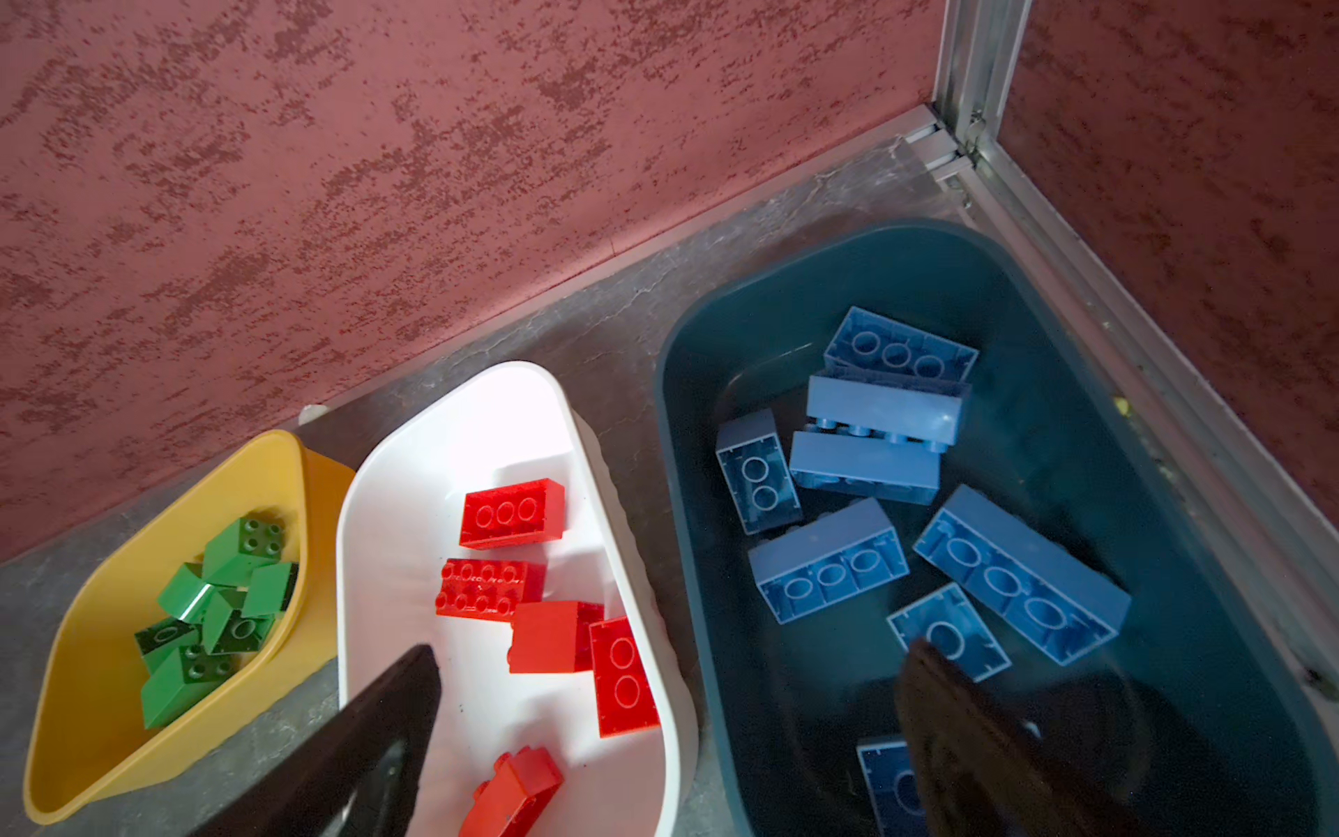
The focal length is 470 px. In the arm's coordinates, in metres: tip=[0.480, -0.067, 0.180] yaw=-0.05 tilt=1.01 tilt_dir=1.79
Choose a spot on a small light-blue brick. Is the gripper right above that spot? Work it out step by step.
Small light-blue brick: pixel (862, 466)
Spot straight below the gripper: (782, 672)
Error right in the image ≈ 0.051 m
Error up in the image ≈ 0.080 m
Image right, in the arm's axes = (cos(yaw), sin(yaw)) = (cos(-0.05), sin(-0.05)) = (0.999, -0.050)
Image up, in the arm's axes = (-sin(yaw), cos(yaw)) = (0.050, 0.999)
Move = error right × image right + error up × image up = 0.051 × (0.999, -0.050) + 0.080 × (0.050, 0.999) = (0.055, 0.077) m
Goal = tip + move = (0.480, -0.067) + (0.055, 0.077) = (0.535, 0.010) m
Distance to move = √(0.055² + 0.077²) = 0.095 m
Lined up (within 0.02 m)? 0.095 ≥ 0.02, so no
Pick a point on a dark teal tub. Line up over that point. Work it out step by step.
Dark teal tub: pixel (1183, 716)
Spot straight below the gripper: (782, 672)
Error right in the image ≈ 0.138 m
Error up in the image ≈ -0.013 m
Image right, in the arm's axes = (cos(yaw), sin(yaw)) = (cos(-0.05), sin(-0.05)) = (0.999, -0.050)
Image up, in the arm's axes = (-sin(yaw), cos(yaw)) = (0.050, 0.999)
Move = error right × image right + error up × image up = 0.138 × (0.999, -0.050) + (-0.013) × (0.050, 0.999) = (0.137, -0.020) m
Goal = tip + move = (0.480, -0.067) + (0.137, -0.020) = (0.617, -0.087) m
Distance to move = √(0.137² + (-0.020)²) = 0.138 m
Already lined up (within 0.02 m)? 0.138 ≥ 0.02, so no
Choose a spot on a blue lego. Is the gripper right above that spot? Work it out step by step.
Blue lego: pixel (1057, 600)
Spot straight below the gripper: (782, 672)
Error right in the image ≈ 0.111 m
Error up in the image ≈ 0.023 m
Image right, in the arm's axes = (cos(yaw), sin(yaw)) = (cos(-0.05), sin(-0.05)) = (0.999, -0.050)
Image up, in the arm's axes = (-sin(yaw), cos(yaw)) = (0.050, 0.999)
Move = error right × image right + error up × image up = 0.111 × (0.999, -0.050) + 0.023 × (0.050, 0.999) = (0.112, 0.017) m
Goal = tip + move = (0.480, -0.067) + (0.112, 0.017) = (0.592, -0.050) m
Distance to move = √(0.112² + 0.017²) = 0.113 m
Lined up (within 0.02 m)? 0.113 ≥ 0.02, so no
